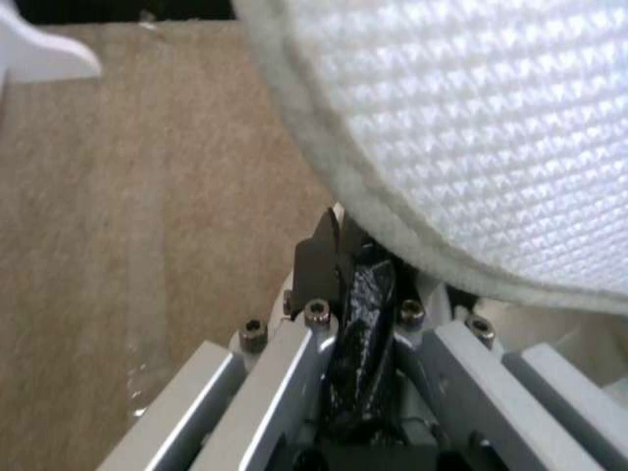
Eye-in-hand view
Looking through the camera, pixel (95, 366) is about 403 millimetres away.
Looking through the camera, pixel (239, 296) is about 464 millimetres away.
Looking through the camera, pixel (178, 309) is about 444 millimetres away.
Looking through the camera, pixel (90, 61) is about 559 millimetres away.
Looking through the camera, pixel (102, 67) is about 583 millimetres away.
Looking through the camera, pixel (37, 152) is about 501 millimetres away.
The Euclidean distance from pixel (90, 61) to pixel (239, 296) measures 422 millimetres.
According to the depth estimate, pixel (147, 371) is 410 millimetres from the camera.
